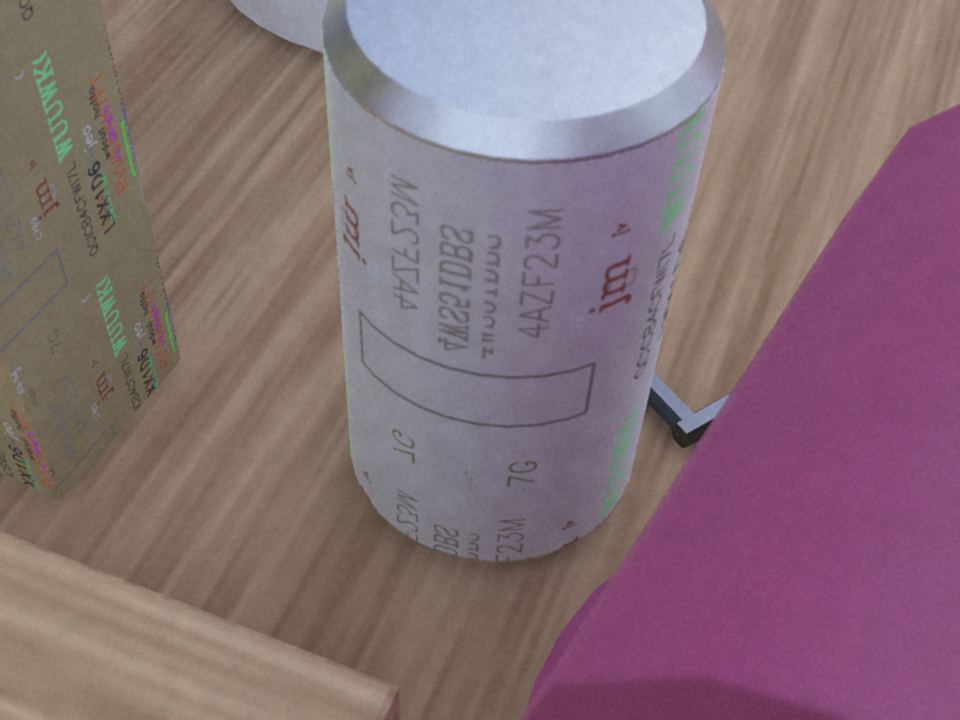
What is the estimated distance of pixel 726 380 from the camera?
1.017 ft

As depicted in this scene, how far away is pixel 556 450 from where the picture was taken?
240mm

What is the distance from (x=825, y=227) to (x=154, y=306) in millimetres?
184

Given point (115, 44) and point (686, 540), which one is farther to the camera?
point (115, 44)

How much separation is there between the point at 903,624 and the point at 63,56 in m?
0.18

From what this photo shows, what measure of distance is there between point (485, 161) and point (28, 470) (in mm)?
146

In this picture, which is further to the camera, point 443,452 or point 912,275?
point 443,452

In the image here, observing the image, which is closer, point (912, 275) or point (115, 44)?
point (912, 275)

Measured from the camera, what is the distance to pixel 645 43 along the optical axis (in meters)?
0.20

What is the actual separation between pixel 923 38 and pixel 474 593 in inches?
10.06

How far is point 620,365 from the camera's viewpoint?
0.23m

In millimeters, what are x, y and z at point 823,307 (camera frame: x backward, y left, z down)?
(-151, -42, -6)

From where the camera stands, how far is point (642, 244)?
205 mm

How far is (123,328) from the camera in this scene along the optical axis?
277 mm

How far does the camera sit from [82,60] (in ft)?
0.75

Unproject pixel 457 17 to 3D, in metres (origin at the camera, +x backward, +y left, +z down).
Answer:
(-0.197, 0.004, -0.054)

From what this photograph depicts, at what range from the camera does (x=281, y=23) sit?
38.3 centimetres
